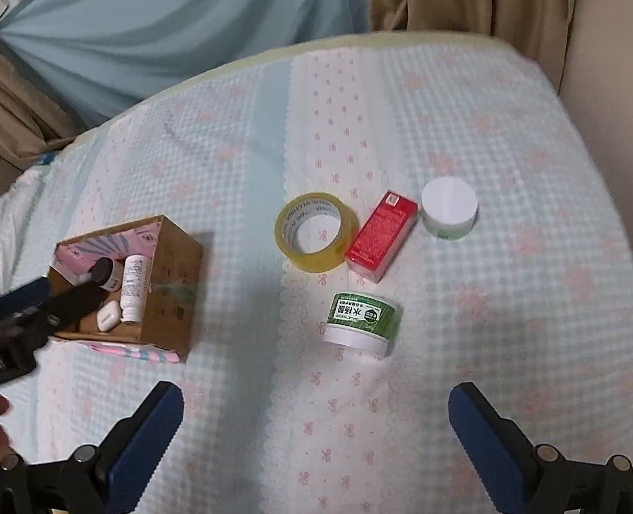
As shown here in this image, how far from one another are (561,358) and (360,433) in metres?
0.25

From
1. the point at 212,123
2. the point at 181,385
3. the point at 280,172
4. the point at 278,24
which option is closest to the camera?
the point at 181,385

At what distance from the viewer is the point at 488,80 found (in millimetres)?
450

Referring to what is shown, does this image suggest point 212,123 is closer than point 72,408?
No

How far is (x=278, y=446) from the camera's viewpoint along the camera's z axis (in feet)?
1.01

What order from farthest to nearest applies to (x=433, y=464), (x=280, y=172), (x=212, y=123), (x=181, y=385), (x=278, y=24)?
(x=278, y=24) → (x=212, y=123) → (x=280, y=172) → (x=181, y=385) → (x=433, y=464)

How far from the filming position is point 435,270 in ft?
1.15

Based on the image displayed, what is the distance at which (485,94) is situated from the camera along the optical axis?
436mm

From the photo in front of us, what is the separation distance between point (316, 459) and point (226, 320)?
210mm

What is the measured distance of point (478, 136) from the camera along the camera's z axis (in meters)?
0.41

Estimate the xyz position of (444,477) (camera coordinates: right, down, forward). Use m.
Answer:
(0.139, 0.228, 0.251)

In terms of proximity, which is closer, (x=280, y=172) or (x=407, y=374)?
(x=407, y=374)

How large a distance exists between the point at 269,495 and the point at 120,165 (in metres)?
0.74

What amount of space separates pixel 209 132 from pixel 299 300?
0.41 meters

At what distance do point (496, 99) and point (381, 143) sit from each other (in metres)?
0.24

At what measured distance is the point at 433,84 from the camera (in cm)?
46.9

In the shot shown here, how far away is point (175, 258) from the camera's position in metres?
0.39

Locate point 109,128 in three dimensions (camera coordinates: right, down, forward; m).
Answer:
(-0.621, -0.414, 0.746)

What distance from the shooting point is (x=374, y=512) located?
25.0cm

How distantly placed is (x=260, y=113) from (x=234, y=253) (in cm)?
28.7

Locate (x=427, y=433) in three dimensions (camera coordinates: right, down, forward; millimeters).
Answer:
(119, 183, 278)

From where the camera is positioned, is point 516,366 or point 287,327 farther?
point 287,327

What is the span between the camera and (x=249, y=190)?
1.553 ft
